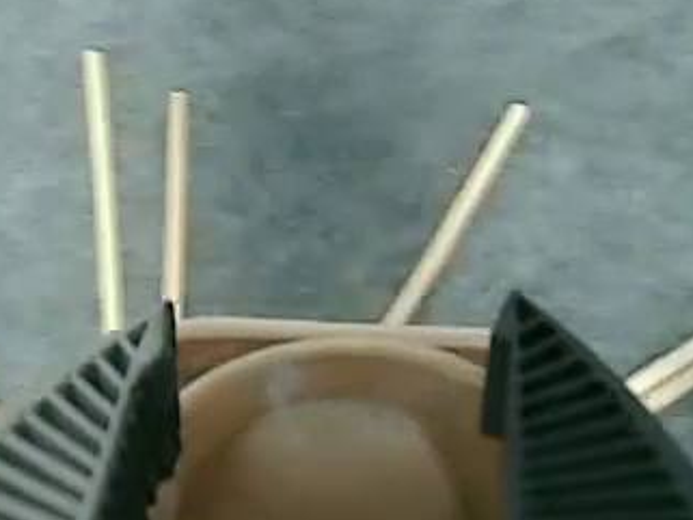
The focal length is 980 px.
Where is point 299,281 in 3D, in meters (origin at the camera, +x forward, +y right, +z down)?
(0.299, -0.014, 0.007)

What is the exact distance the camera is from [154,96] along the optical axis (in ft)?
1.008

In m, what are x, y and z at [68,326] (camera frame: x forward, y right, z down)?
(0.295, -0.084, 0.020)

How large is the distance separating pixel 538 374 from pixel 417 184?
197mm

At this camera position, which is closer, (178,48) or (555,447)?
(555,447)

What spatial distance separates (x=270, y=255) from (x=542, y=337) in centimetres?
18.7

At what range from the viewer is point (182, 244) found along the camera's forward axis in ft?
0.980

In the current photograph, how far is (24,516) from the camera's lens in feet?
0.294

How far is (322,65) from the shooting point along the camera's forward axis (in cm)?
31.0

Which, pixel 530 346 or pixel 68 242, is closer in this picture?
pixel 530 346

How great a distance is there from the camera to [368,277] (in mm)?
300

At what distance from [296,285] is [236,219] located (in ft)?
0.091

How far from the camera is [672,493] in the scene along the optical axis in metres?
0.095

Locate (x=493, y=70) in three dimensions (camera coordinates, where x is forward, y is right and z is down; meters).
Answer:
(0.312, 0.047, -0.060)

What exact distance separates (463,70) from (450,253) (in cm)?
5.9

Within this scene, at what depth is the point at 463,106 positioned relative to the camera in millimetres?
310

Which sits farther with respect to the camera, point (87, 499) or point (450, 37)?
point (450, 37)

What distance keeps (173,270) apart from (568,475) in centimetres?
21.3

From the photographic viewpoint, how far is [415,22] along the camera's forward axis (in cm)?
31.4

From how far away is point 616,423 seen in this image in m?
0.104

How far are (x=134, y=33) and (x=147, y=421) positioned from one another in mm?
223
